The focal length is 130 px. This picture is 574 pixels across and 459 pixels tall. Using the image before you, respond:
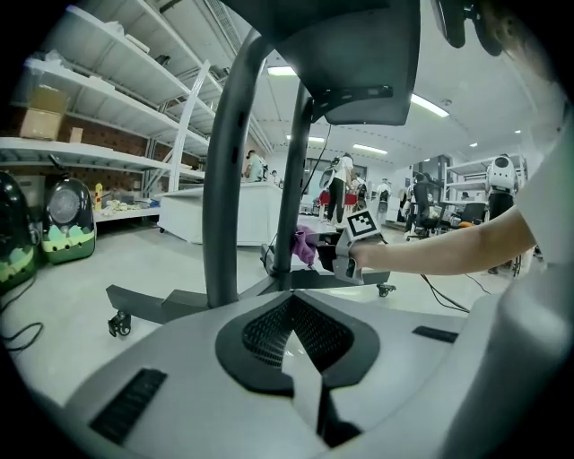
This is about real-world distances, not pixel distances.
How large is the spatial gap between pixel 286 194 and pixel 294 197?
22 millimetres

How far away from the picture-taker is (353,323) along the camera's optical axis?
6.1cm

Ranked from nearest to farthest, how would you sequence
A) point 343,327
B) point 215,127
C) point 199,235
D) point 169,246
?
point 343,327, point 215,127, point 169,246, point 199,235

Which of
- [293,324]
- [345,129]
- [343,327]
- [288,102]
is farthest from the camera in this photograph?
[345,129]

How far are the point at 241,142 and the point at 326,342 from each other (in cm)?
22.3

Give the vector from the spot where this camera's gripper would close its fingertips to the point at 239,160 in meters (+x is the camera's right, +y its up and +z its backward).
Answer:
(-0.074, 0.142, -0.052)

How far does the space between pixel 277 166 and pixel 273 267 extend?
588.7 cm

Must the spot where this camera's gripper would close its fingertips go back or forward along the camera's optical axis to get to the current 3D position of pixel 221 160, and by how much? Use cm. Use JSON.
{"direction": "forward", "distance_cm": 3.7}

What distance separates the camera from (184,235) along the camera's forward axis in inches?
32.37

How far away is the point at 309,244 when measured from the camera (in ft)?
1.16

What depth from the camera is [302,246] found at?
1.134 ft

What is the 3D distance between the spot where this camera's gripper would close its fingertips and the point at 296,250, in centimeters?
24.5

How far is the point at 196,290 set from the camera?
399 mm

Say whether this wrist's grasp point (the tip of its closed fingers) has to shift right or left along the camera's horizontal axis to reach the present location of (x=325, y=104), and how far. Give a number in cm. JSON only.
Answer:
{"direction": "right", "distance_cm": 8.3}

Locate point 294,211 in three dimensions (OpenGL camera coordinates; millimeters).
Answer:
(12, 39, -343)

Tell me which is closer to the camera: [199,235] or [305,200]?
[199,235]

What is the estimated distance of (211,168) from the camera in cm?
14.9

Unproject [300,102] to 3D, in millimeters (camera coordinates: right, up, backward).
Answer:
(29, 339, -292)

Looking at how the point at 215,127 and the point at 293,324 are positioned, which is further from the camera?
the point at 215,127

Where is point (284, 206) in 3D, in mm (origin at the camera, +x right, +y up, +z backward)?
(-14, 51, -342)

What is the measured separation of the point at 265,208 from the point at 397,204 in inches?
235.58

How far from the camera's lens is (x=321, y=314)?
0.08 meters

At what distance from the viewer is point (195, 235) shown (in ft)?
2.74

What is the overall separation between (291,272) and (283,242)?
9.2cm

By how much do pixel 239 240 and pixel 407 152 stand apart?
6094mm

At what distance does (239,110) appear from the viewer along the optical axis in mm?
139
